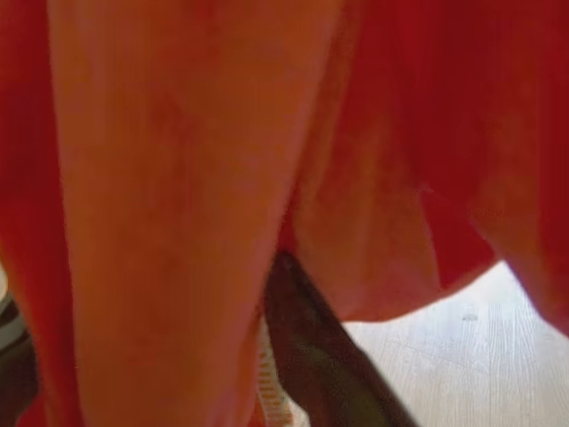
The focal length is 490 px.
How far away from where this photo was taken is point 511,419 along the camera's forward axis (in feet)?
3.056

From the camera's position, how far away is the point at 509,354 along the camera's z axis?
3.575 ft

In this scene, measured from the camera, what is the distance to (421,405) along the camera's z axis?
91.8 centimetres

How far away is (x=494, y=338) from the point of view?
44.47 inches

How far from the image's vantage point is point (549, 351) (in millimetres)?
1119

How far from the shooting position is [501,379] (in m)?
1.019
